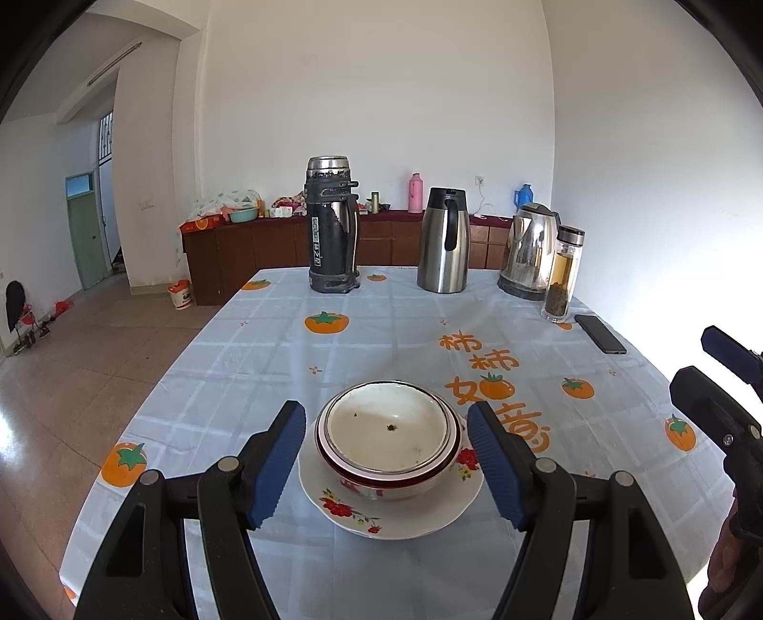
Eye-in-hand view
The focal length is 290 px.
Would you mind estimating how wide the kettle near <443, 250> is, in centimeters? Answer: 12 cm.
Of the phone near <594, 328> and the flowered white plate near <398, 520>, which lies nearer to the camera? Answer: The flowered white plate.
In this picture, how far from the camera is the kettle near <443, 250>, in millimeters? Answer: 664 mm.
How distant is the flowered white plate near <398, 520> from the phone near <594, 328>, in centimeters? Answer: 61 cm.
